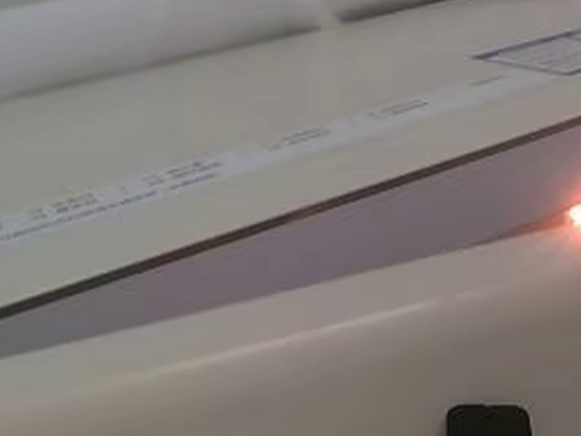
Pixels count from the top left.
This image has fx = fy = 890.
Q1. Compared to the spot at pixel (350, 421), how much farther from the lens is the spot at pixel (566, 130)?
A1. Approximately 3.3 inches.

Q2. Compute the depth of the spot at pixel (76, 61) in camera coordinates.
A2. Approximately 18.6 inches.

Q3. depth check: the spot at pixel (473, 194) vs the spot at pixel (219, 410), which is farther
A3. The spot at pixel (473, 194).

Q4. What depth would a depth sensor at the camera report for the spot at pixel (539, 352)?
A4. Approximately 6.8 inches.

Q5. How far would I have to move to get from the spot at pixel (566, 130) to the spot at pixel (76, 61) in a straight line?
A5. Approximately 11.6 inches.

